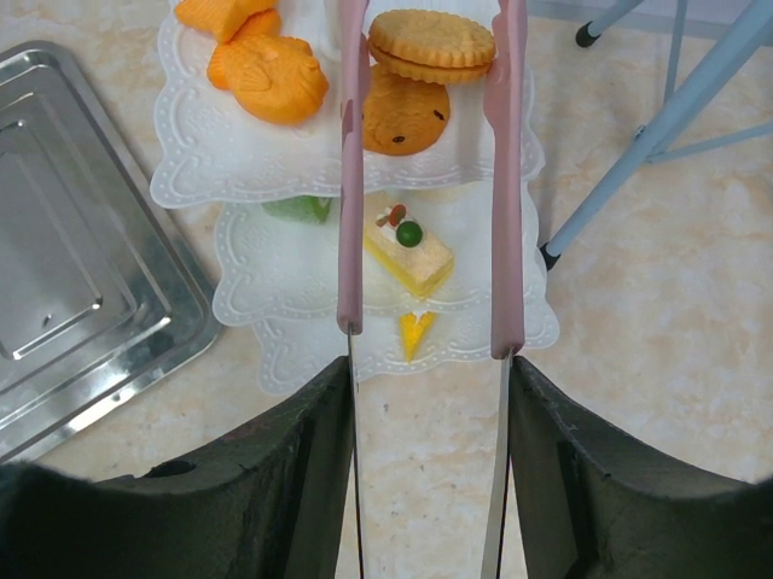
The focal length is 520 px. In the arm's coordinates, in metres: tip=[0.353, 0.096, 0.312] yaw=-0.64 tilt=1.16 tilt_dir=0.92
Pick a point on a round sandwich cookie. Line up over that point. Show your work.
Round sandwich cookie: pixel (431, 39)
Going straight down, the gripper lands at: (428, 420)
Gap right in the image ≈ -0.002 m
Gap up in the image ≈ 0.117 m
Image right, in the arm's axes = (cos(yaw), sin(yaw)) = (cos(-0.64), sin(-0.64)) = (0.802, -0.597)
Image up, in the arm's axes = (-sin(yaw), cos(yaw)) = (0.597, 0.802)
Move = gap right × image right + gap up × image up = -0.002 × (0.802, -0.597) + 0.117 × (0.597, 0.802) = (0.068, 0.095) m
Target = tip + move = (0.353, 0.096) + (0.068, 0.095) = (0.421, 0.191) m
Length of the move = √(0.068² + 0.095²) = 0.117 m
Lined up before the move (within 0.02 m)? 0.117 ≥ 0.02, so no
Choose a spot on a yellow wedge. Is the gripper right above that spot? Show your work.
Yellow wedge: pixel (414, 332)
Going straight down, the gripper lands at: (428, 420)
Gap right in the image ≈ -0.012 m
Gap up in the image ≈ 0.065 m
Image right, in the arm's axes = (cos(yaw), sin(yaw)) = (cos(-0.64), sin(-0.64)) = (0.802, -0.597)
Image up, in the arm's axes = (-sin(yaw), cos(yaw)) = (0.597, 0.802)
Move = gap right × image right + gap up × image up = -0.012 × (0.802, -0.597) + 0.065 × (0.597, 0.802) = (0.029, 0.059) m
Target = tip + move = (0.353, 0.096) + (0.029, 0.059) = (0.382, 0.155) m
Length of the move = √(0.029² + 0.059²) = 0.066 m
Lined up (within 0.02 m)? 0.066 ≥ 0.02, so no
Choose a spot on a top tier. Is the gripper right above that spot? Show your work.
Top tier: pixel (234, 180)
Going straight down, the gripper lands at: (428, 420)
Gap right in the image ≈ -0.076 m
Gap up in the image ≈ 0.075 m
Image right, in the arm's axes = (cos(yaw), sin(yaw)) = (cos(-0.64), sin(-0.64)) = (0.802, -0.597)
Image up, in the arm's axes = (-sin(yaw), cos(yaw)) = (0.597, 0.802)
Move = gap right × image right + gap up × image up = -0.076 × (0.802, -0.597) + 0.075 × (0.597, 0.802) = (-0.016, 0.106) m
Target = tip + move = (0.353, 0.096) + (-0.016, 0.106) = (0.337, 0.202) m
Length of the move = √((-0.016)² + 0.106²) = 0.107 m
Lined up (within 0.02 m)? 0.107 ≥ 0.02, so no
